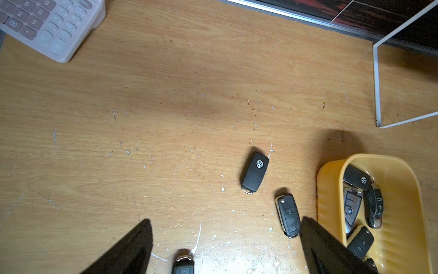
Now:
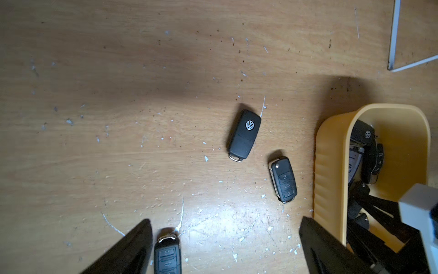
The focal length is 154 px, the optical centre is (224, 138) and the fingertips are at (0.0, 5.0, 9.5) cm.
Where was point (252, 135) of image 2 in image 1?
[261, 173]
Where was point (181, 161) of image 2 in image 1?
[202, 189]
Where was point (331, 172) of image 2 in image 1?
[330, 211]
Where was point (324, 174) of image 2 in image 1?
[325, 213]
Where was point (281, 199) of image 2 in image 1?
[287, 233]
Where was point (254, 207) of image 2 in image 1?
[262, 240]
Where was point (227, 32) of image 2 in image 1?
[244, 95]
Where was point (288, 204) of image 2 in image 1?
[293, 239]
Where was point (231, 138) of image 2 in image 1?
[244, 173]
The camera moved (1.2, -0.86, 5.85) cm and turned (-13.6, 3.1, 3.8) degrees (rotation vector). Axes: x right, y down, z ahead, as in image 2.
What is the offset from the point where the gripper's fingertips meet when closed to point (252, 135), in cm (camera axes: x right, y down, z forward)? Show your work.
Match in image 1: (261, 173)
Lens distortion: small
Corrected for the turn = (261, 173) rotated by (13.6, -3.1, -3.8) degrees = (252, 134)
Disparity in y = 134 - 135 = -1 px, too small to triangulate
Estimated depth ≈ 21.6 cm
Right of the camera = (x - centre x) * depth / focal length = (252 - 224) * 21.6 / 154 = 3.9 cm
Down from the camera = (y - centre y) * depth / focal length = (135 - 138) * 21.6 / 154 = -0.4 cm
Offset = (right, down, depth) - fingertips = (3.9, -0.4, 21.6) - (0.0, 5.0, 9.5) = (3.9, -5.4, 12.1) cm
Would the fingertips close on that exact spot? no
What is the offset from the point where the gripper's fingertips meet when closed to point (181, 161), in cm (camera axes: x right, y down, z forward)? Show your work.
Match in image 1: (202, 189)
Lens distortion: small
Corrected for the turn = (202, 189) rotated by (13.6, -3.1, -3.8) degrees = (197, 153)
Disparity in x = 197 - 181 = 16 px
Pixels from centre = 197 - 224 = -27 px
Depth = (focal length * move right - pixels from centre * move ahead) / disparity = (154 * 1.2 - (-27) * 5.85) / 16 = (184.8 - (-157.95)) / 16 = 342.75 / 16 = 21.4 cm
Right of the camera ≈ -6.0 cm
Down from the camera ≈ 3.0 cm
Offset = (right, down, depth) - fingertips = (-6.0, 3.0, 21.4) - (0.0, 5.0, 9.5) = (-6.0, -2.0, 11.9) cm
Would the fingertips close on that exact spot? no
